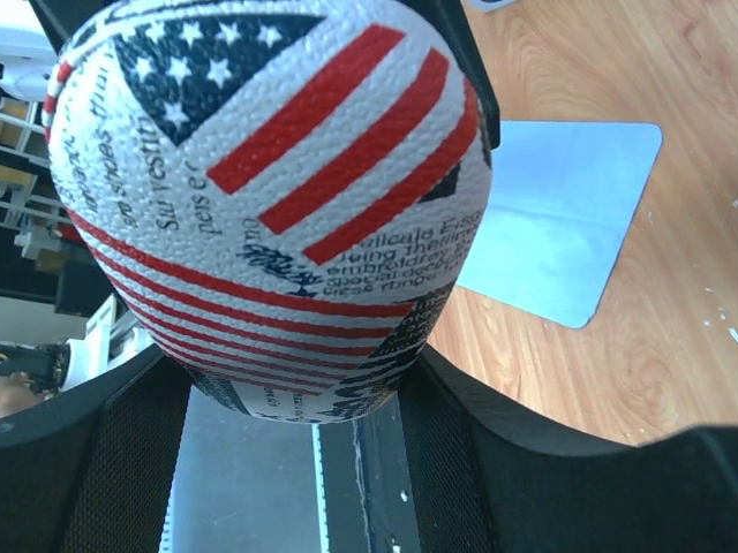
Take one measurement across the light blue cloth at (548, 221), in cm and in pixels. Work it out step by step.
True size ~ 13.4 cm
Endpoints: (516, 307), (585, 124)
Apparent size = sqrt((585 - 516)**2 + (307 - 124)**2) = 196 px
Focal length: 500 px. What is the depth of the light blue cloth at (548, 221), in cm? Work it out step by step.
Distance from the camera = focal length * true size / apparent size = 500 * 13.4 / 196 = 34.2 cm
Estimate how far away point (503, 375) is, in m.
0.347
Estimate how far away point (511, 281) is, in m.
0.358
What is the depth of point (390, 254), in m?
0.068
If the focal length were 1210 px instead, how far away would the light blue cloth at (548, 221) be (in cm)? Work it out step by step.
Distance from the camera = focal length * true size / apparent size = 1210 * 13.4 / 196 = 82.7 cm
